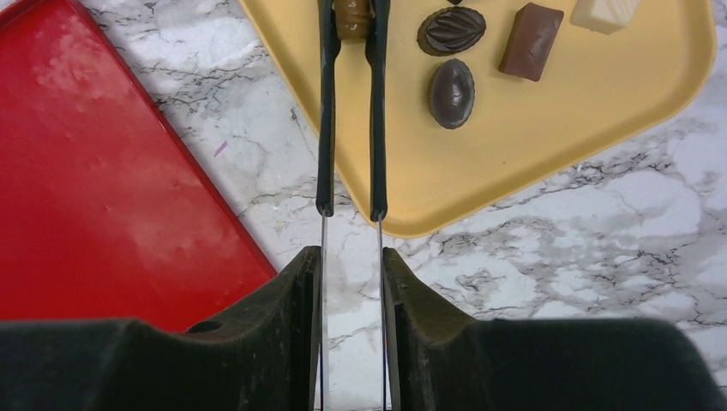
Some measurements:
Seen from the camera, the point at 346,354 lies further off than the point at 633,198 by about 0.038 m.
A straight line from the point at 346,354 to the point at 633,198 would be 0.236 m long.
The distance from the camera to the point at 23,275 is 0.250 m.
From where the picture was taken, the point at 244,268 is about 0.256 m away.
